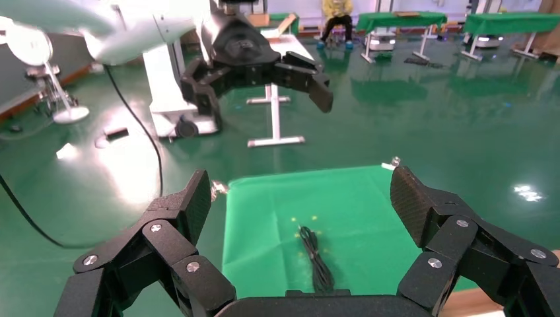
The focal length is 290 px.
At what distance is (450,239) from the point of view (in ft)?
0.297

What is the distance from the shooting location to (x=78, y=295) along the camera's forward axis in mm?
74

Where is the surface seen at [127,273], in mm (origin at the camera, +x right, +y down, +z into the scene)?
(-50, 36, 92)

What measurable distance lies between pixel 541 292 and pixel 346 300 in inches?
2.09

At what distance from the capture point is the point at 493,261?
0.091m

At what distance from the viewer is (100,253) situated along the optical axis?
9.0 centimetres

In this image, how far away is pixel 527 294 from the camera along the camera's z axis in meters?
0.080

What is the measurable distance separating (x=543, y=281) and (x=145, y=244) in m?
0.120

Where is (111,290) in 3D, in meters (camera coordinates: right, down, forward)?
(-0.051, 0.038, 0.085)

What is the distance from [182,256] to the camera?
3.43 inches

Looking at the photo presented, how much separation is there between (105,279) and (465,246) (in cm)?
10.8

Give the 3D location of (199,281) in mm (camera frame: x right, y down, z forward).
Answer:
(-22, 32, 77)

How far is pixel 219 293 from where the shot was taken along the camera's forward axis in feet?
0.242

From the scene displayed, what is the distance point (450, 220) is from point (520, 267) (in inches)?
0.87

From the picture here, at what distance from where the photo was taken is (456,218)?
101 mm

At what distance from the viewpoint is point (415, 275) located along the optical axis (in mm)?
76
